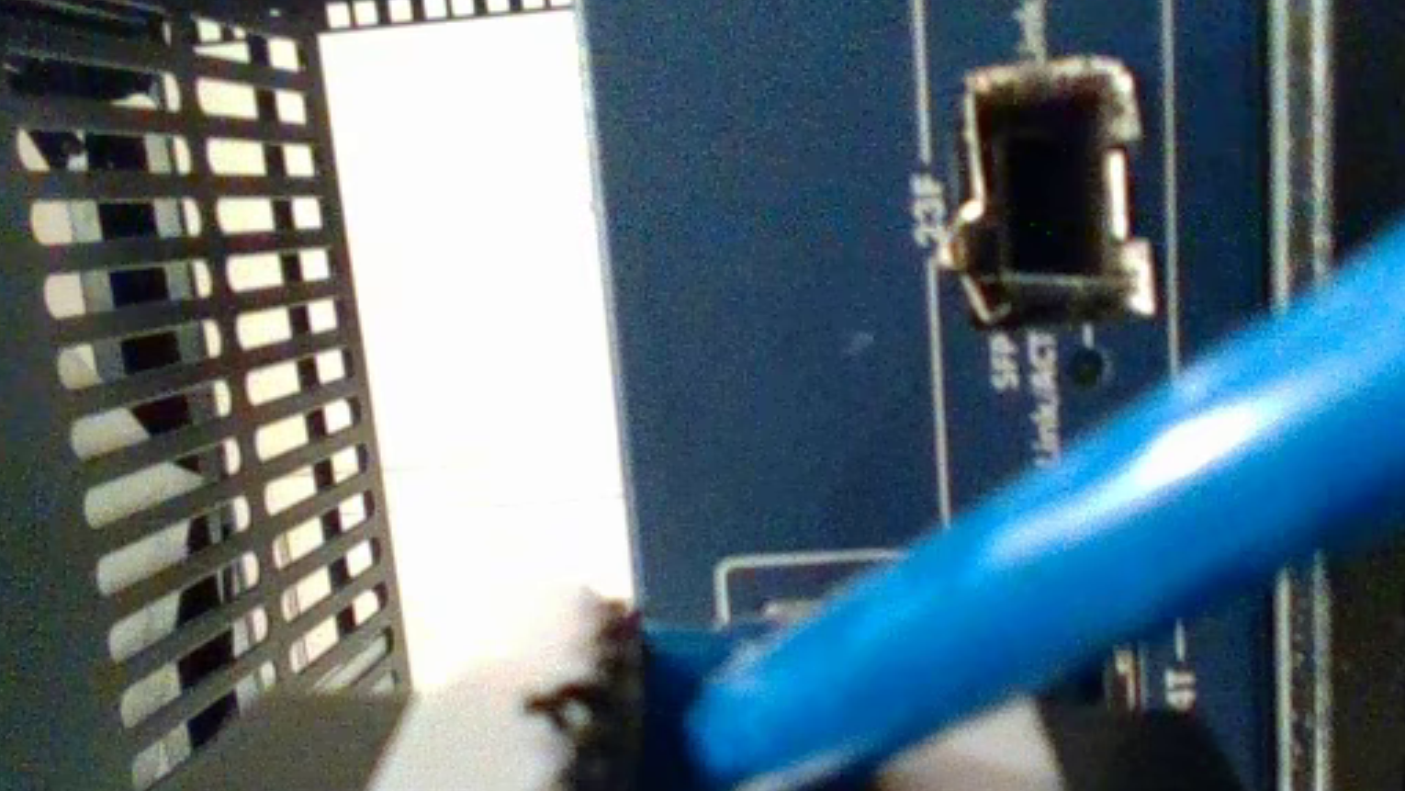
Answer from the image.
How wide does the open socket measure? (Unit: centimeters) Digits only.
1.1
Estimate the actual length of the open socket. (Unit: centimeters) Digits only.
1.8
